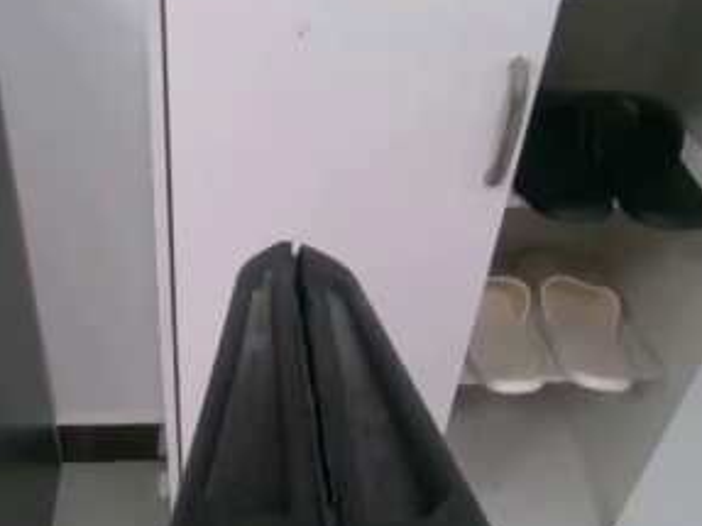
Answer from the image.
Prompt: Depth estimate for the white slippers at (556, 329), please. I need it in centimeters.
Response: Around 73.0 cm.

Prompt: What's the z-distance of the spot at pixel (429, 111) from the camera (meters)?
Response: About 0.483 m.

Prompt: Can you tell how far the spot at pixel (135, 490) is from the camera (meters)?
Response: 0.895 m, roughly.

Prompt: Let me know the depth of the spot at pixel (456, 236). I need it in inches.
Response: I'd say 21.1 in.

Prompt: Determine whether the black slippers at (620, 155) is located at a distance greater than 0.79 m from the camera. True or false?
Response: false

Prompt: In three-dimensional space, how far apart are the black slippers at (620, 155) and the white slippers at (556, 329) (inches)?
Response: Approximately 6.9 in.

